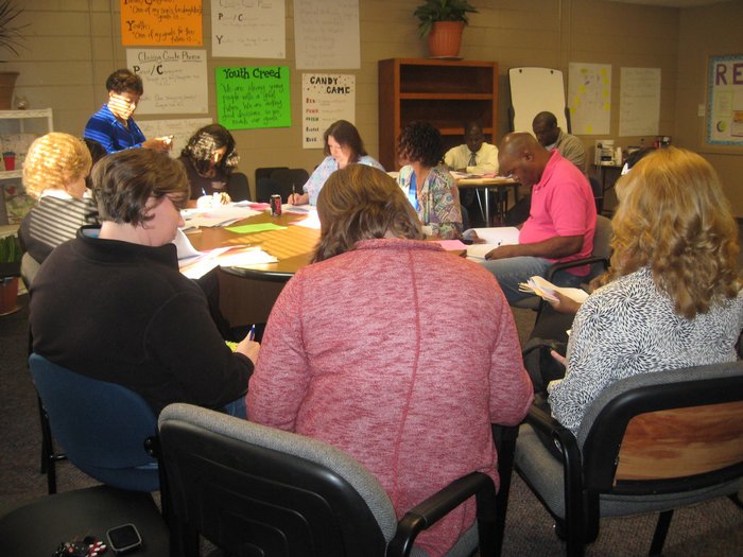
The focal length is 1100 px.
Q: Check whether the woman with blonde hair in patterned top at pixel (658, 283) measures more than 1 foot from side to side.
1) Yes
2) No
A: 1
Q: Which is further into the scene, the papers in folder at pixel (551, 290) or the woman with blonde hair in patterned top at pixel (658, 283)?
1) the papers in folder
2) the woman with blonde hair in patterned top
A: 1
